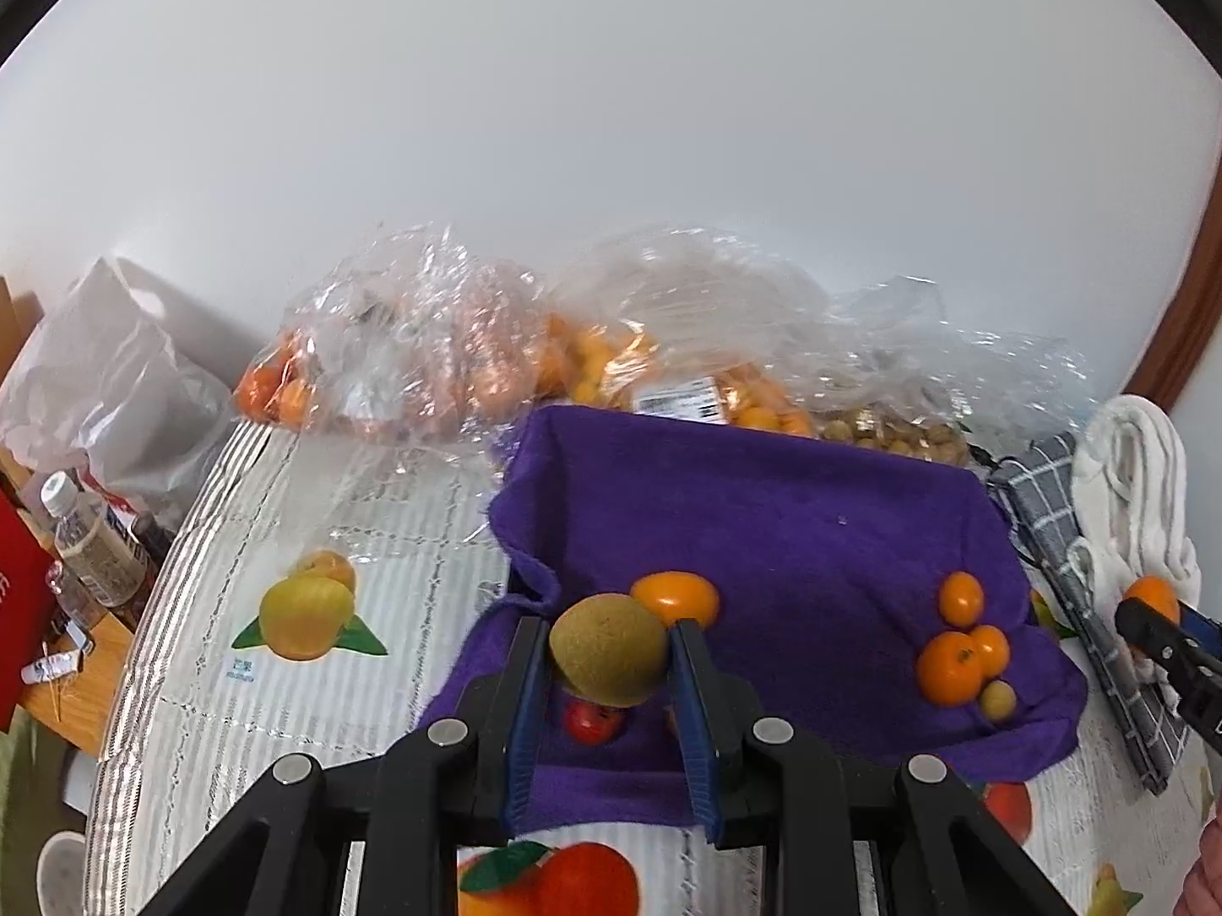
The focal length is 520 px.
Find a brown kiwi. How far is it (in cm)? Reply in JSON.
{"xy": [610, 648], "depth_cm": 10.9}
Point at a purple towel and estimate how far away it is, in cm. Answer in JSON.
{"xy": [777, 507], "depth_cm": 31.6}
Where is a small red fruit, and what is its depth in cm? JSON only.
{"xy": [593, 720], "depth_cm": 19.8}
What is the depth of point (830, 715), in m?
0.229
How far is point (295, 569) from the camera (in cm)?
24.4
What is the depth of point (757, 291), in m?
0.326
